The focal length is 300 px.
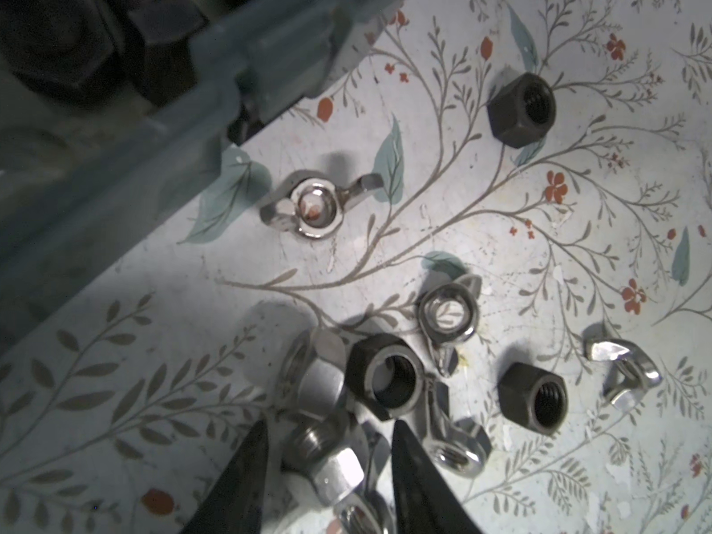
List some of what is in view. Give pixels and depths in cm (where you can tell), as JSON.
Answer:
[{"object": "organizer case", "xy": [86, 185]}, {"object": "nuts", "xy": [386, 374], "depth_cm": 11.2}]

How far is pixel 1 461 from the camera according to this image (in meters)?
0.067

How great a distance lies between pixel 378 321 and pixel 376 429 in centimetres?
3.6

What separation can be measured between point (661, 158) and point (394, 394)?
0.203 metres

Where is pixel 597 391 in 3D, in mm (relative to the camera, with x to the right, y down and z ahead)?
(117, 57, 159)

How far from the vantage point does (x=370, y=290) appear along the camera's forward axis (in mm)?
111

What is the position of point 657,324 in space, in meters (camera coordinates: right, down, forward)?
(0.163, 0.029, 0.180)

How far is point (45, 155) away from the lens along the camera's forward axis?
0.236 feet

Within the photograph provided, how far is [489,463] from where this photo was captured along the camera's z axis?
0.429 ft

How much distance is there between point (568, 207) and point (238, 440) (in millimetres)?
171

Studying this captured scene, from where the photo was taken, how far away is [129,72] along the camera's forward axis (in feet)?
0.230

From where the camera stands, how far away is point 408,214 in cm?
11.8

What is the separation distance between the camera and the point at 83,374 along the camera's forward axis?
7.5 centimetres

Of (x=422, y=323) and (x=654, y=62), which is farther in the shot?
(x=654, y=62)

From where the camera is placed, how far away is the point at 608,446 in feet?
0.529

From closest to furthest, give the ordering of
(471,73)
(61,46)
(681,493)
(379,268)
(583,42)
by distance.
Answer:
(61,46) < (379,268) < (471,73) < (583,42) < (681,493)

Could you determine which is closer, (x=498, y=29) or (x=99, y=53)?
(x=99, y=53)

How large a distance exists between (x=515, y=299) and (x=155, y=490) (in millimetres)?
148
